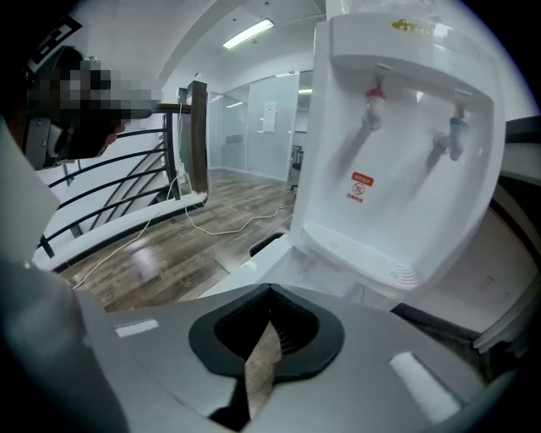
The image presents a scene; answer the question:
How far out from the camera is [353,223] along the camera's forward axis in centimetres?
19.6

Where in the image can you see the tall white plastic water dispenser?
(396, 144)

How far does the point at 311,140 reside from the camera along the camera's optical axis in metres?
0.170

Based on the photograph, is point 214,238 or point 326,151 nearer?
point 326,151

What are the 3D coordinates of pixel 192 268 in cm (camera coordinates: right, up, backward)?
(-43.1, -27.3, -60.5)

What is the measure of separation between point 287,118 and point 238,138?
56.24 inches

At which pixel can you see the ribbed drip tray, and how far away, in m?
(363, 253), 0.179 m

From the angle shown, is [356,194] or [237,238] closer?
[356,194]

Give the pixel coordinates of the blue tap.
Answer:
(452,134)

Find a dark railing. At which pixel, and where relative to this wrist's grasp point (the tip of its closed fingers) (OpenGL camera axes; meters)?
[199, 140], offset (-0.702, 0.817, -0.933)

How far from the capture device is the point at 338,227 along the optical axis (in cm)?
21.6

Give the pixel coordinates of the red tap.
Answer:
[374, 97]

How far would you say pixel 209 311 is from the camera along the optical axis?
6.1 centimetres

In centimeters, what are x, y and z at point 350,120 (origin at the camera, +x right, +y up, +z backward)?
(11.8, 14.6, -14.4)

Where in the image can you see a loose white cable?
[234,232]

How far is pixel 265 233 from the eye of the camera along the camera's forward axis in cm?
95.4

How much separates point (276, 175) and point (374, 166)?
2737 mm

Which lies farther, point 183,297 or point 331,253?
point 183,297

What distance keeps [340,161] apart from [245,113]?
3447 mm

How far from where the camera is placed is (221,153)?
347.7cm

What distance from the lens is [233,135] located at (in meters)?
2.979

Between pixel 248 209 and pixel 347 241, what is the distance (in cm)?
116.0

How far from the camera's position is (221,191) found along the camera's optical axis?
1.720 meters
